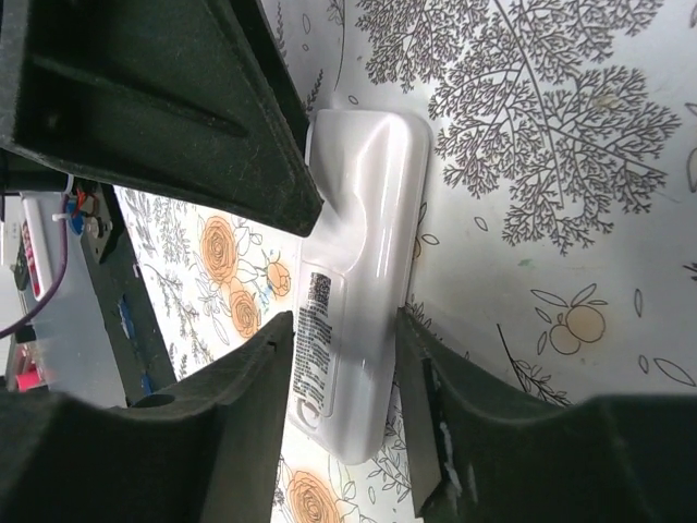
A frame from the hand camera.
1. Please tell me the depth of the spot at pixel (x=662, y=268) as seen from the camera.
0.102m.
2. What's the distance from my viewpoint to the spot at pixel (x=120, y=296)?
0.379m.
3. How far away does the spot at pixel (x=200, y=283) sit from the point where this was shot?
0.265m.
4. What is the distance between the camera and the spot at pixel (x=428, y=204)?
0.145m.
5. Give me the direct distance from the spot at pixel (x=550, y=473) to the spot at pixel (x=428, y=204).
0.113m.
